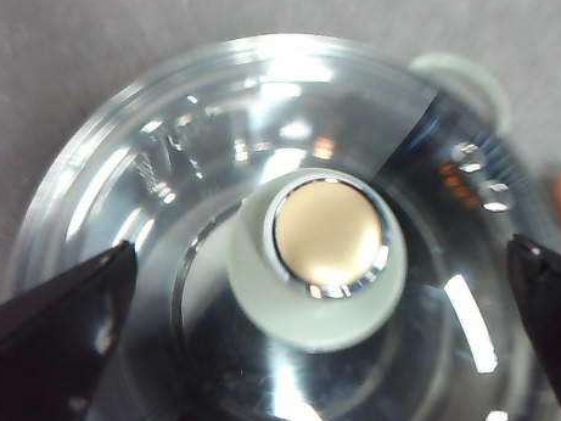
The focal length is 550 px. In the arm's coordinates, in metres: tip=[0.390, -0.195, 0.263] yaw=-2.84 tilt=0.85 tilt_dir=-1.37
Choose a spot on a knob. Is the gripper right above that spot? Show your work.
Knob: pixel (327, 254)
Spot straight below the gripper: (298, 321)
Error right in the image ≈ 0.008 m
Error up in the image ≈ 0.019 m
Image right, in the arm's axes = (cos(yaw), sin(yaw)) = (cos(-2.84), sin(-2.84)) = (-0.955, -0.297)
Image up, in the arm's axes = (-sin(yaw), cos(yaw)) = (0.297, -0.955)
Move = error right · image right + error up · image up = 0.008 · (-0.955, -0.297) + 0.019 · (0.297, -0.955) = (-0.002, -0.021) m
Target = tip + move = (0.390, -0.195) + (-0.002, -0.021) = (0.388, -0.216) m
Length of the move = √((-0.002)² + (-0.021)²) = 0.021 m
Lined up (within 0.02 m)? 0.021 ≥ 0.02, so no
